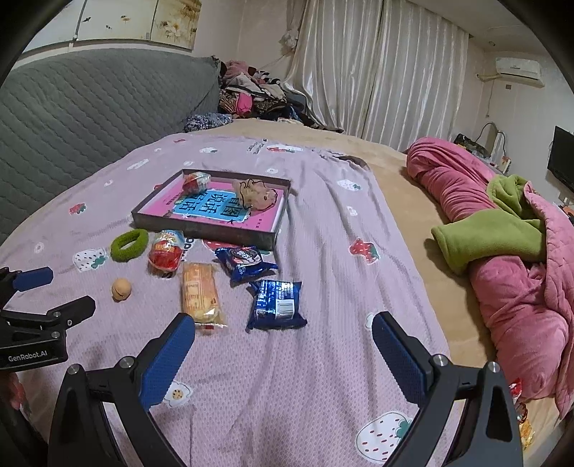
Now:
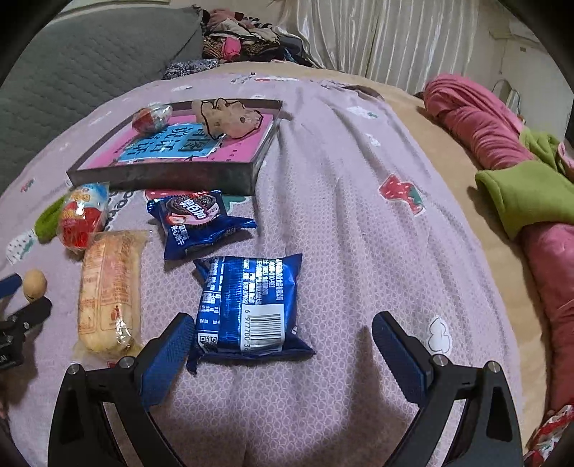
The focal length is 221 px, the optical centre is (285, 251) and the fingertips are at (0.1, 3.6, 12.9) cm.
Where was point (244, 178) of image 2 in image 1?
[269, 241]
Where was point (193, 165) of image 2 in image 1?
[236, 229]
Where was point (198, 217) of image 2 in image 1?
[249, 261]
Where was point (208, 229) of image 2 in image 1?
[254, 268]
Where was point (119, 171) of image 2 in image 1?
[179, 223]
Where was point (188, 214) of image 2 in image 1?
[244, 259]
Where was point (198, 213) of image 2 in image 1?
[249, 259]
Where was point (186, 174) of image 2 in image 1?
[230, 233]
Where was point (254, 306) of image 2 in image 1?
[281, 300]
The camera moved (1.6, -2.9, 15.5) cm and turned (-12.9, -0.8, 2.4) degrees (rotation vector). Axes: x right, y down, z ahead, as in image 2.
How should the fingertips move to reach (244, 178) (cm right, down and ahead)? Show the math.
Match in image 1: (269, 241)
Lens distortion: too large to triangulate
Depth: about 20.0 cm
Right of the camera: about -3.9 cm
Down from the camera: about -6.9 cm
From the fingertips = (right, down, depth) - fingertips = (-3.9, -6.9, 20.0) - (0.1, 3.6, 12.9) = (-4.0, -10.5, 7.1) cm
Between the fingers? no
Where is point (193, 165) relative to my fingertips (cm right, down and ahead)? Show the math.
Match in image 1: (236, 229)
Lens distortion: too large to triangulate
Depth: about 19.0 cm
Right of the camera: about -8.9 cm
Down from the camera: about -8.3 cm
From the fingertips = (right, down, depth) - fingertips = (-8.9, -8.3, 19.0) - (0.1, 3.6, 12.9) = (-9.0, -11.9, 6.1) cm
Between the fingers? no
